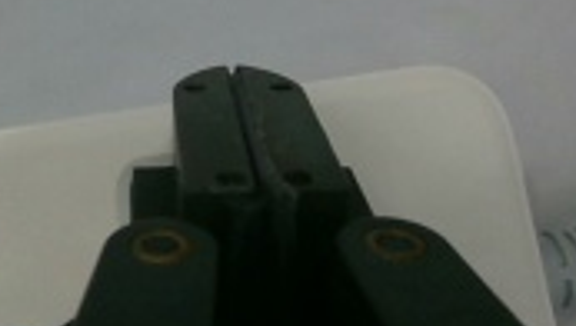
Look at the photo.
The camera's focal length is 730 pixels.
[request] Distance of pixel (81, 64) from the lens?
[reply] Roughly 14.1 cm.
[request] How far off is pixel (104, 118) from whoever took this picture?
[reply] Roughly 11.2 cm.
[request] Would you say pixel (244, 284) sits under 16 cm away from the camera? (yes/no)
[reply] Yes.
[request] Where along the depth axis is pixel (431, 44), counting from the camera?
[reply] Roughly 14.8 cm.
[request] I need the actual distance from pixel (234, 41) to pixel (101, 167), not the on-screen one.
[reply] Roughly 4.6 cm.
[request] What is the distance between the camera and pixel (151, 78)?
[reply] Roughly 14.2 cm.
